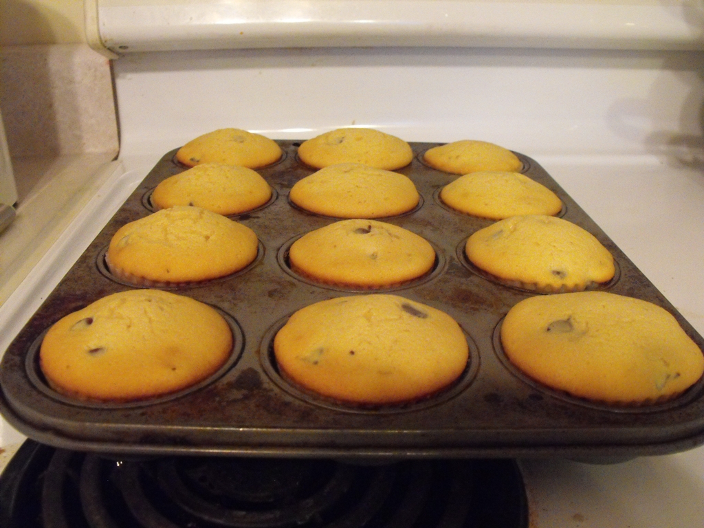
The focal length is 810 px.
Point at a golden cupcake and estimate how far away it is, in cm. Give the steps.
Pixel: (371, 349)
Endpoints: (273, 348), (468, 352)
Size in the image = sqrt((468 - 273)**2 + (352 - 348)**2) = 195 px
Actual size ~ 6.7 cm
Distance = focal length * actual size / size in the image = 810 * 6.7 / 195 = 27.8 cm
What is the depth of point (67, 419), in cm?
25.0
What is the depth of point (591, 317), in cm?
29.3
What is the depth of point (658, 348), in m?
0.281
